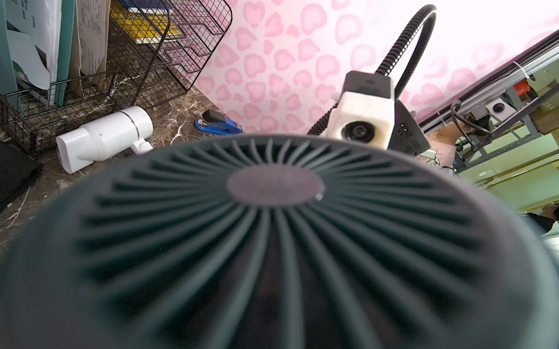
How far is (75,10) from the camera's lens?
29.1cm

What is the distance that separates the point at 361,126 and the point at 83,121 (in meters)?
0.527

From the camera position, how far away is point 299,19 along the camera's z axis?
2.052 feet

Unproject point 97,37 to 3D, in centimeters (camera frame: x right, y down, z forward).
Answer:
(-30.4, -21.6, 36.4)

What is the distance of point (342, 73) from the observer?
0.694 metres

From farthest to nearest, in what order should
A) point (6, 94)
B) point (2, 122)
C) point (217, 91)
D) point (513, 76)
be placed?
point (217, 91), point (513, 76), point (2, 122), point (6, 94)

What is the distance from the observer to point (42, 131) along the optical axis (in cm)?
37.7

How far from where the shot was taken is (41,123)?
382mm

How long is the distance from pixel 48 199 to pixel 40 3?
260 mm

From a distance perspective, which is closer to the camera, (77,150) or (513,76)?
(77,150)

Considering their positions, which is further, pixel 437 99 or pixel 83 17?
pixel 437 99

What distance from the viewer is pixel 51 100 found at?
386mm

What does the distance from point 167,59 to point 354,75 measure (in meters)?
0.696

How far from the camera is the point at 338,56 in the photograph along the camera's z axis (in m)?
0.665

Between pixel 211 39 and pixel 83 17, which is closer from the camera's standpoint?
pixel 83 17

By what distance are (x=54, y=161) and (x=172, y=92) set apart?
34.0 cm

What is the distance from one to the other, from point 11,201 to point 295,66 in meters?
0.677

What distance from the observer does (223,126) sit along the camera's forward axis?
2.225 ft

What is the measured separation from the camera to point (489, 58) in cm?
61.5

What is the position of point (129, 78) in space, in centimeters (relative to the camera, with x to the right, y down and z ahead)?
(-37.5, -22.5, 55.3)

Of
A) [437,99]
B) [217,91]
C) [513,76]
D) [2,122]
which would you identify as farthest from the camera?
[217,91]

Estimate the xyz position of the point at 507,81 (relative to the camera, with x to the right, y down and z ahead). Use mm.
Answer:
(566, -220, 599)

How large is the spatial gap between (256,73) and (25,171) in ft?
1.930
